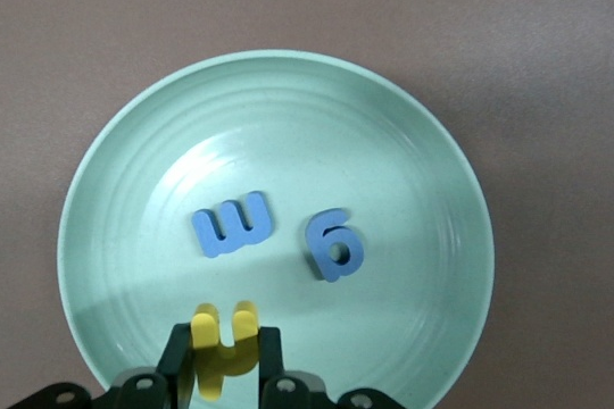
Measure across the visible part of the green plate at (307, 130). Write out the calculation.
Real size ≈ 19.4 cm
Edges: (65, 207), (493, 244)
Size in pixels = √((493 − 65)² + (244 − 207)²) = 430 px
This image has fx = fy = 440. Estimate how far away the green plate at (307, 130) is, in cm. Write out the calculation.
Distance from the camera = focal length × real size ÷ size in pixels = 440 × 19.4 ÷ 430 = 19.9 cm
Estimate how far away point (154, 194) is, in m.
0.22
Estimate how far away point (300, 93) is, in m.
0.20
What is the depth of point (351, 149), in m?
0.21
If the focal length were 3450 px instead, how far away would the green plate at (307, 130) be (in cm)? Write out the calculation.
Distance from the camera = focal length × real size ÷ size in pixels = 3450 × 19.4 ÷ 430 = 155.7 cm
